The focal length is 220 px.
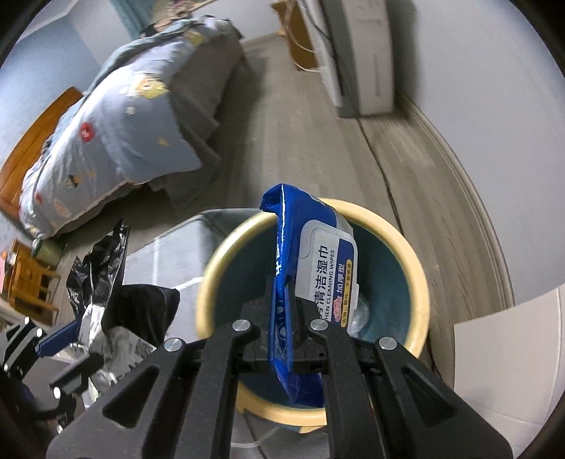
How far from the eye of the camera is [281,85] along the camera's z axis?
1021 mm

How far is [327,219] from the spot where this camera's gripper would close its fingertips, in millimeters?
56

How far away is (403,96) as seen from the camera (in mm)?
603

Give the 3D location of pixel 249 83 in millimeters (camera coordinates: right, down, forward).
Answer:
(-198, -960, 1167)

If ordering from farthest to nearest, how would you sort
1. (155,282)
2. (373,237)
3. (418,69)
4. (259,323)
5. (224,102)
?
(224,102) → (418,69) → (155,282) → (373,237) → (259,323)

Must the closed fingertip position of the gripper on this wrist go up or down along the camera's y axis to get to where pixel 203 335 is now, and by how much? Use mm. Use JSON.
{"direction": "down", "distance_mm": 85}

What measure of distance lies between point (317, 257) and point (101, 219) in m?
1.38

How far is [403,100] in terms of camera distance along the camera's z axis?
2.031 ft

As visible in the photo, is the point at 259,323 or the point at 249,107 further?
the point at 249,107

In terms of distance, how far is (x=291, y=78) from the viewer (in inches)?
40.88

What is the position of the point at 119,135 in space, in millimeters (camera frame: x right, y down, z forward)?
(-454, -273, 446)

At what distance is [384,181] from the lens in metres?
0.55

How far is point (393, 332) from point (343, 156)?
55.4 cm

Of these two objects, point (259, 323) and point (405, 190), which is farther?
point (405, 190)

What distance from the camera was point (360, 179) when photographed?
1.893ft

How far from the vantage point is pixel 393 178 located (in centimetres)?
54.7

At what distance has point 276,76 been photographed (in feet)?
3.68

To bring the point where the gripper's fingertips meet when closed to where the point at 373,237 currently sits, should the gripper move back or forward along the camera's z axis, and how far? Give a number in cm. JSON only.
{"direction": "forward", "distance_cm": 10.8}

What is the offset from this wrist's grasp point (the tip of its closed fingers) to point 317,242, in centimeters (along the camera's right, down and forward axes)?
(2.2, -3.0, 0.4)

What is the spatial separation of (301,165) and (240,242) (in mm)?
472

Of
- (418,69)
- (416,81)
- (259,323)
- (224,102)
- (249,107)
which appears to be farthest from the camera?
(224,102)

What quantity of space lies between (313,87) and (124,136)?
0.90 m

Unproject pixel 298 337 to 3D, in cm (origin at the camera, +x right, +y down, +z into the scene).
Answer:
(0.7, 4.1, 7.6)

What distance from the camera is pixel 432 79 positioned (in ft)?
1.27

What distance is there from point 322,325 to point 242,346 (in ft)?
0.10

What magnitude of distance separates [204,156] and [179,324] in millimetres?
565

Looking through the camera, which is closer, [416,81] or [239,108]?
[416,81]
